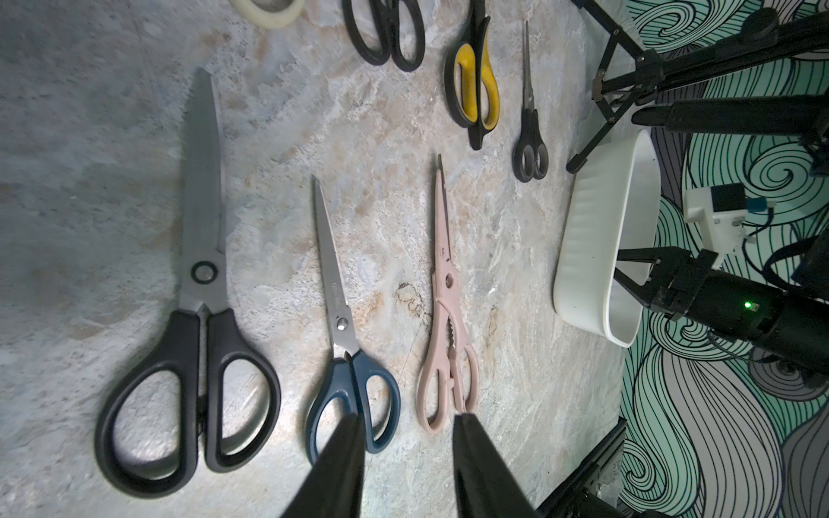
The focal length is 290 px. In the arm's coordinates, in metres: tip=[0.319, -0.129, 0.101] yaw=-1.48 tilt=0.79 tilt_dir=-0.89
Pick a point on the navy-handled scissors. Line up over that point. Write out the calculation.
Navy-handled scissors: pixel (349, 371)
Where the gripper would land: (303, 348)
Error right in the image ≈ 0.026 m
Error up in the image ≈ -0.017 m
Image right, in the arm's axes = (cos(yaw), sin(yaw)) = (cos(-1.48), sin(-1.48)) = (0.091, -0.996)
Image up, in the arm's axes = (-sin(yaw), cos(yaw)) = (0.996, 0.091)
Move = error right × image right + error up × image up = 0.026 × (0.091, -0.996) + (-0.017) × (0.996, 0.091) = (-0.015, -0.027) m
Target = tip + move = (0.319, -0.129) + (-0.015, -0.027) = (0.304, -0.156) m
Distance to move = √((-0.015)² + (-0.027)²) = 0.031 m
Lined up already (within 0.02 m)? 0.031 ≥ 0.02, so no
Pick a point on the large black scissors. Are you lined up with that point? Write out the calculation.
Large black scissors: pixel (404, 63)
Where the gripper would land: (303, 348)
Error right in the image ≈ 0.066 m
Error up in the image ≈ 0.167 m
Image right, in the arm's axes = (cos(yaw), sin(yaw)) = (cos(-1.48), sin(-1.48)) = (0.091, -0.996)
Image up, in the arm's axes = (-sin(yaw), cos(yaw)) = (0.996, 0.091)
Move = error right × image right + error up × image up = 0.066 × (0.091, -0.996) + 0.167 × (0.996, 0.091) = (0.172, -0.051) m
Target = tip + move = (0.319, -0.129) + (0.172, -0.051) = (0.491, -0.180) m
Distance to move = √(0.172² + (-0.051)²) = 0.179 m
Lined up (within 0.02 m)? 0.179 ≥ 0.02, so no
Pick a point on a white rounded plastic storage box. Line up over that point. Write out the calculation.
White rounded plastic storage box: pixel (614, 202)
Where the gripper would land: (303, 348)
Error right in the image ≈ 0.326 m
Error up in the image ≈ 0.098 m
Image right, in the arm's axes = (cos(yaw), sin(yaw)) = (cos(-1.48), sin(-1.48)) = (0.091, -0.996)
Image up, in the arm's axes = (-sin(yaw), cos(yaw)) = (0.996, 0.091)
Move = error right × image right + error up × image up = 0.326 × (0.091, -0.996) + 0.098 × (0.996, 0.091) = (0.127, -0.316) m
Target = tip + move = (0.319, -0.129) + (0.127, -0.316) = (0.446, -0.445) m
Distance to move = √(0.127² + (-0.316)²) = 0.341 m
Lined up already (within 0.02 m)? 0.341 ≥ 0.02, so no
